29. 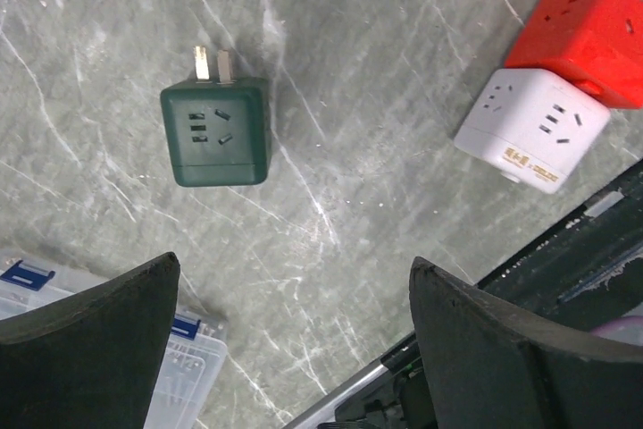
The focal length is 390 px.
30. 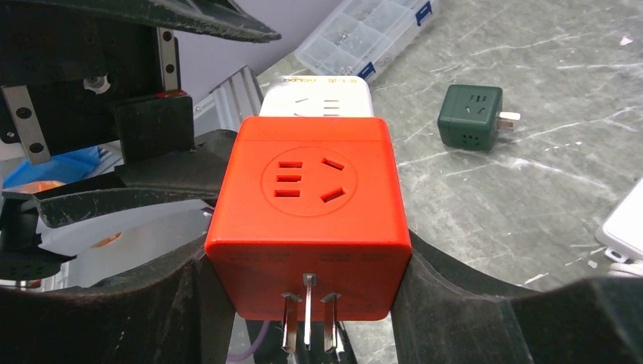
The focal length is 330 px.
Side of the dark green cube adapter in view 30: right.
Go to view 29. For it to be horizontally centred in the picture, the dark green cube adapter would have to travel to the right.
